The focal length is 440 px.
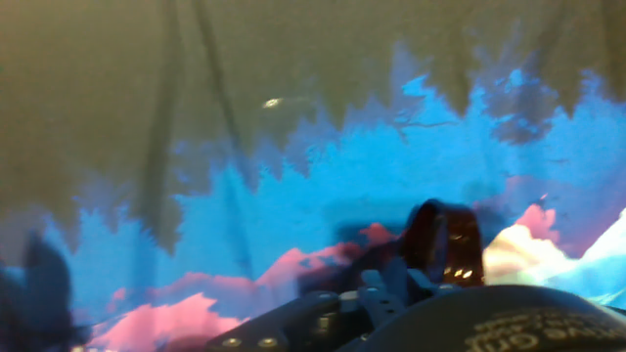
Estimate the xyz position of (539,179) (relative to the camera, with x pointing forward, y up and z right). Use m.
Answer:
(0.397, -0.001, 0.196)

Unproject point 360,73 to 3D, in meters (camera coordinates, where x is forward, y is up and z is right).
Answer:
(0.387, 0.091, 0.036)

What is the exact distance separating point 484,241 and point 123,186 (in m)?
0.32

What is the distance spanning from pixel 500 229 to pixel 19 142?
0.42 m

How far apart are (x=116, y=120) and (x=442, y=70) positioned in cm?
28.4

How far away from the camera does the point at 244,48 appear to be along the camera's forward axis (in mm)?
379

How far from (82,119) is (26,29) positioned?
0.286 feet

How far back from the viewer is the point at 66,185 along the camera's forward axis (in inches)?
14.98

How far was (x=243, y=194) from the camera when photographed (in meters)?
0.39

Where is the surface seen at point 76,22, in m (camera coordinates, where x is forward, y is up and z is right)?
(0.371, 0.130, -0.203)

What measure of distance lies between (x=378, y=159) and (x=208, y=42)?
177 millimetres

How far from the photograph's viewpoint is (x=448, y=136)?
39.2cm

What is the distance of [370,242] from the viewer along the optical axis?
394 mm

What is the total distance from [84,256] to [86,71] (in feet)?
0.52

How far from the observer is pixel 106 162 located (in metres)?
0.38

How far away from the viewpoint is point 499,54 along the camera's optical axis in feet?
1.28

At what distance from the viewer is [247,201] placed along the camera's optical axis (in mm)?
386

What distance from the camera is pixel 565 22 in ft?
1.28
